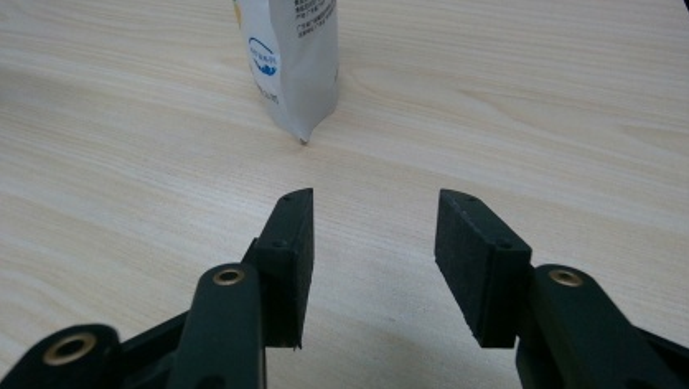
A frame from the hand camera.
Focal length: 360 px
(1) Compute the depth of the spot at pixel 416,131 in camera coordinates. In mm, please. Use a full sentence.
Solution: The distance between the lens and the spot at pixel 416,131 is 194 mm.
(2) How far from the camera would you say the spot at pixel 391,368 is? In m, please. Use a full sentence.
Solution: The estimated depth of the spot at pixel 391,368 from the camera is 0.122 m.
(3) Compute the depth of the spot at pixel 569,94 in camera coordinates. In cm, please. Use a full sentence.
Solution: The depth of the spot at pixel 569,94 is 21.0 cm.
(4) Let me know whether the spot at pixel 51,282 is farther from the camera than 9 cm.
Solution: yes
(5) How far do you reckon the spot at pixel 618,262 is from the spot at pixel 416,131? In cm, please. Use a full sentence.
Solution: A straight line from the spot at pixel 618,262 to the spot at pixel 416,131 would be 10.8 cm long.
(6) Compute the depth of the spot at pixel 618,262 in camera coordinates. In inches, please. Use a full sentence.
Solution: The spot at pixel 618,262 is at a depth of 5.7 in.
